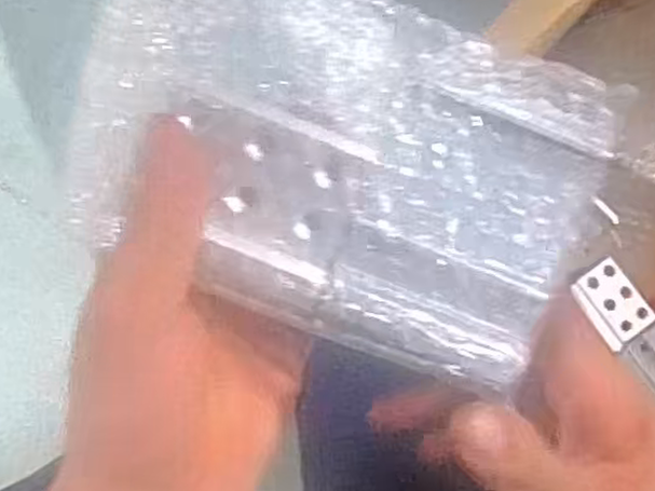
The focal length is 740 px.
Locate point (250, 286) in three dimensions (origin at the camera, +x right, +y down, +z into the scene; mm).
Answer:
(-25, 14, 243)

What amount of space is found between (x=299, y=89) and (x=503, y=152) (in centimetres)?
6.8

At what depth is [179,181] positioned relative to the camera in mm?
229

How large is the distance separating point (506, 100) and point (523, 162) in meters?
0.020

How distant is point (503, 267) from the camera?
0.243m

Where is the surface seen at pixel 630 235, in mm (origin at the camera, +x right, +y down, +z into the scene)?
(267, -8, 662)

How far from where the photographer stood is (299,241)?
0.246 meters

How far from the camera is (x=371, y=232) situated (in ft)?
0.799

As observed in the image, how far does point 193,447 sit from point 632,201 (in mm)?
537

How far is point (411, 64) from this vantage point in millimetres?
236

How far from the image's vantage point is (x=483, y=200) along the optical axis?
0.798 ft

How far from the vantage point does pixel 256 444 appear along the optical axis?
0.256 metres

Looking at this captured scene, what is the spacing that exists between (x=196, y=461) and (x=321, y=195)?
94mm

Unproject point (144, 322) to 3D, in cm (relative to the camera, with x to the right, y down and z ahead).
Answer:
(-5.5, 2.3, 22.0)

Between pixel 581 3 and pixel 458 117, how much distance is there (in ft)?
0.922

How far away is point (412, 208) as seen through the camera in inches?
9.55

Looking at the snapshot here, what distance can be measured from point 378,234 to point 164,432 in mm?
92

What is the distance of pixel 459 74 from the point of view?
0.780 feet
